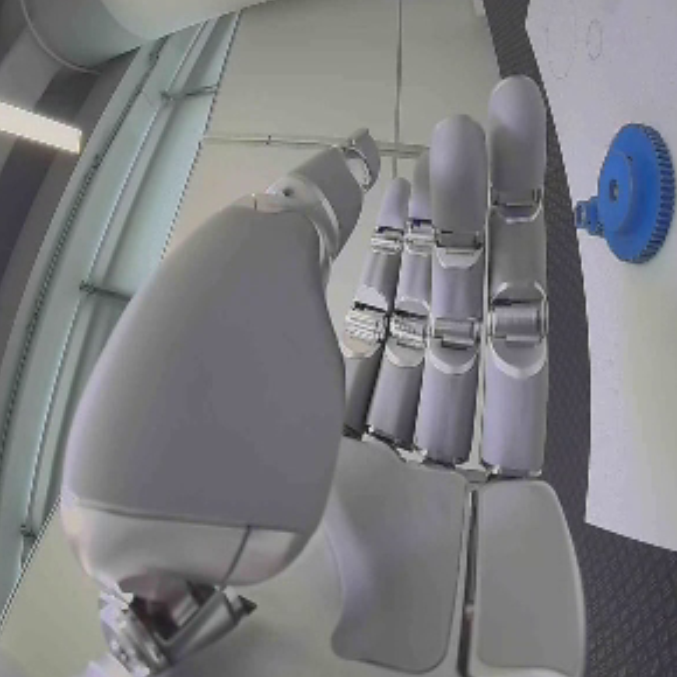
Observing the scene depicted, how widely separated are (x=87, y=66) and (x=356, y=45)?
5.452ft

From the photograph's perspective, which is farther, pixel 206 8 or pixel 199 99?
pixel 199 99

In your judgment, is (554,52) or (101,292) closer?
(554,52)

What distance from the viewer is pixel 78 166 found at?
1.22 meters

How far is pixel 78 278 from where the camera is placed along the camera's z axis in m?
1.40

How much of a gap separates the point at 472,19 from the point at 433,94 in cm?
44.2

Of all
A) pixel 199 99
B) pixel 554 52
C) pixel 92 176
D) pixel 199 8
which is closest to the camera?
pixel 554 52

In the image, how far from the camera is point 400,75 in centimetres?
110.2

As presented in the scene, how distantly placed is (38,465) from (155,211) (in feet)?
4.49

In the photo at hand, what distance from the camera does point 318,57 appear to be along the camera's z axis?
1.18 meters

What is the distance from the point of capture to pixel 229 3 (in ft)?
3.30

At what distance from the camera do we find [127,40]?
110.5 cm

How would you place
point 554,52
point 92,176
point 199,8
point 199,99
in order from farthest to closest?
point 199,99, point 92,176, point 199,8, point 554,52

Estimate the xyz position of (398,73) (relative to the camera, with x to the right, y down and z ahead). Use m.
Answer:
(0.271, -0.859, 1.106)

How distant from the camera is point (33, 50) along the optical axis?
896 mm

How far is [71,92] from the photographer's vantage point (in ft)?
4.08

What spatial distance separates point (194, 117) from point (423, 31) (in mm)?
1528

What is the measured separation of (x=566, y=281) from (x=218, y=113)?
1.48 meters

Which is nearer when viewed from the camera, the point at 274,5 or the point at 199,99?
the point at 274,5

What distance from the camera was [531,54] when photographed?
0.787 ft

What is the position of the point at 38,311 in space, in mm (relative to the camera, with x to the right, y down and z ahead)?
(-1522, -23, 1173)

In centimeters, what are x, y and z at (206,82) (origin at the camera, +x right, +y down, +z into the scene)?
(-93.5, -144.0, 180.6)

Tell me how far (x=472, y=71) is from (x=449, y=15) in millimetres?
298
